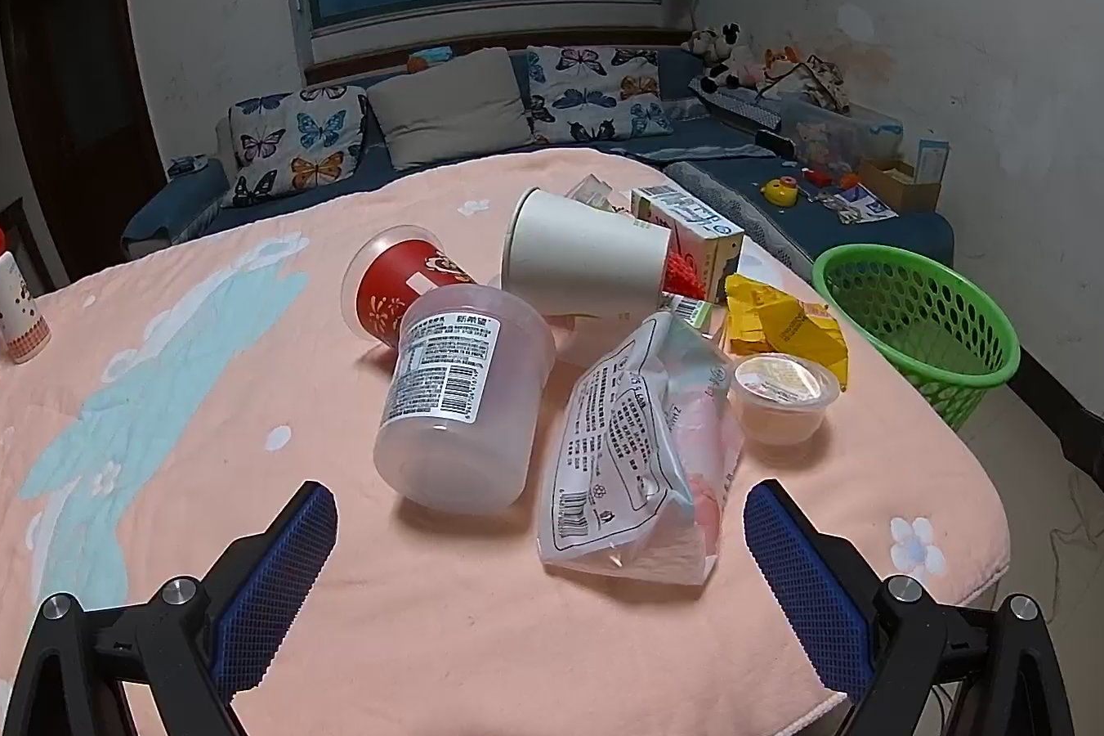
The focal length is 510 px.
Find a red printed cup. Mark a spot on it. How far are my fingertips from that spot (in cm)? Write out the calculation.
Where the fingertips would meet: at (534, 475), depth ~ 13.1 cm
Red printed cup: at (398, 265), depth ~ 31.3 cm
Ahead = object depth - fingertip depth = 31.3 - 13.1 = 18.2 cm
Right of the fingertips ~ -8.7 cm
Down from the fingertips ~ -8.5 cm
Total distance = sqrt(ahead**2 + right**2 + down**2) = sqrt(18.2**2 + (-8.7)**2 + (-8.5)**2) = 21.9 cm
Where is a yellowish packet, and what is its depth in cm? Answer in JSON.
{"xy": [766, 320], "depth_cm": 29.6}
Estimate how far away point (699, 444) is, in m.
0.230
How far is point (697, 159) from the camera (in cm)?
163.4
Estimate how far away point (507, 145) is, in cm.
191.6
